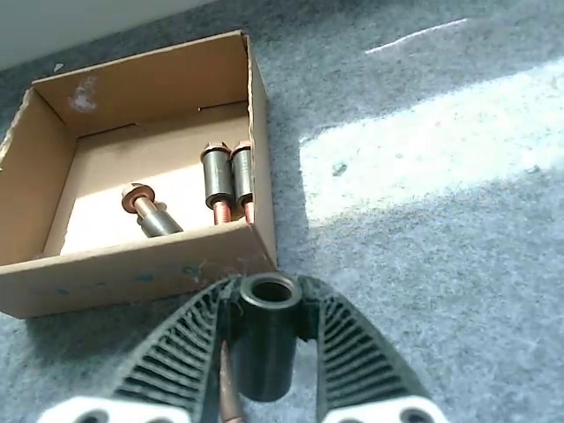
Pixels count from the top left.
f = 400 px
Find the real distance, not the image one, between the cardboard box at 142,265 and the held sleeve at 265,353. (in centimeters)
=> Measured in 3D, the distance from the cardboard box at 142,265 to the held sleeve at 265,353 is 9.7 cm.
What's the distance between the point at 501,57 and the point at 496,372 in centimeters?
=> The 3D distance between the point at 501,57 and the point at 496,372 comes to 20.7 cm.
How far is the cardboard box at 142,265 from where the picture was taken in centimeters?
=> Relative to the camera, the cardboard box at 142,265 sits at a depth of 18.8 cm.
